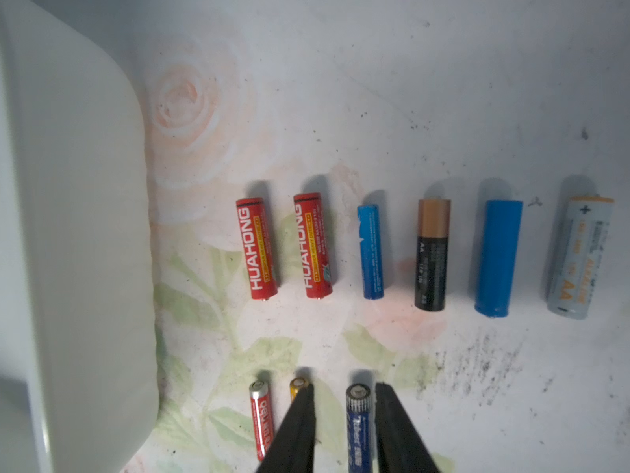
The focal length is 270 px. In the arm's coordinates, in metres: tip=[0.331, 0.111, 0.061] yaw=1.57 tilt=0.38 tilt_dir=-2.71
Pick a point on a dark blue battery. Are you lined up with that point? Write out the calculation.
Dark blue battery: pixel (359, 425)
Spot straight below the gripper: (352, 332)
Offset right in the image ≈ 0.005 m
Offset up in the image ≈ -0.043 m
Image right, in the arm's axes = (cos(yaw), sin(yaw)) = (cos(1.57), sin(1.57)) = (0.001, 1.000)
Image up, in the arm's axes = (-sin(yaw), cos(yaw)) = (-1.000, 0.001)
Move = offset right * image right + offset up * image up = 0.005 * (0.001, 1.000) + (-0.043) * (-1.000, 0.001) = (0.043, 0.005) m
Target = tip + move = (0.331, 0.111) + (0.043, 0.005) = (0.374, 0.116) m
Distance to move = sqrt(0.043^2 + 0.005^2) = 0.043 m
Lined up (within 0.02 m)? 0.043 >= 0.02, so no
